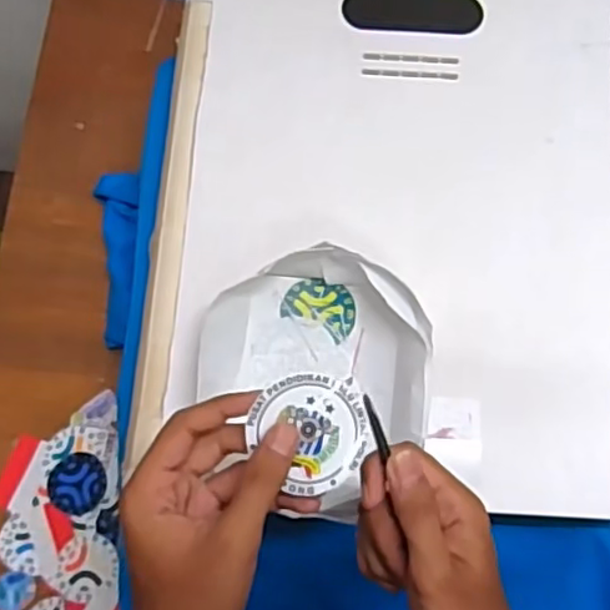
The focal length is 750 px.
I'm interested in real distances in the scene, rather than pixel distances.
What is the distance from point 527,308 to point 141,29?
1.879ft

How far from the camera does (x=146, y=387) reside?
22.90 inches

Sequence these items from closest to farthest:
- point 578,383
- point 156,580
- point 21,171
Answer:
point 156,580 → point 578,383 → point 21,171

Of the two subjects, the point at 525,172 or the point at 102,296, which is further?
the point at 102,296

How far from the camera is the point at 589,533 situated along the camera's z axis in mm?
594

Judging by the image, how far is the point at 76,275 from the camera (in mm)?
774

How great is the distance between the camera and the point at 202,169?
0.62 metres

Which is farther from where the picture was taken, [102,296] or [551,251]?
[102,296]

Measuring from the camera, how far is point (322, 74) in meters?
0.64

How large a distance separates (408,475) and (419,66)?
15.44 inches

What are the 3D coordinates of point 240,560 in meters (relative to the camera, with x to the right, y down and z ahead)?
(-0.031, 0.125, 0.368)

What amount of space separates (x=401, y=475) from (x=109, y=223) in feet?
1.61

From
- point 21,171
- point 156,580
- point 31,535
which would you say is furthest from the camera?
point 21,171

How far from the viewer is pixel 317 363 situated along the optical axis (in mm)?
572

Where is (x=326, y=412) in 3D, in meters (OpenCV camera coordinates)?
(0.012, 0.057, 0.395)

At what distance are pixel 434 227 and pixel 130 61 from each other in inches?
17.83

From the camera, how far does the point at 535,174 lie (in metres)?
0.60

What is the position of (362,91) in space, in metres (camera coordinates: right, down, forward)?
(0.050, -0.182, 0.634)

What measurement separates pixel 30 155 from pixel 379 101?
39.3 cm

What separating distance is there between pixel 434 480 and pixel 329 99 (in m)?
0.36

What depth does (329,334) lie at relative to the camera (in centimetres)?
57.9

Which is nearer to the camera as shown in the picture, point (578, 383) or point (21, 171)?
point (578, 383)

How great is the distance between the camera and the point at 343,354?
57.3 cm
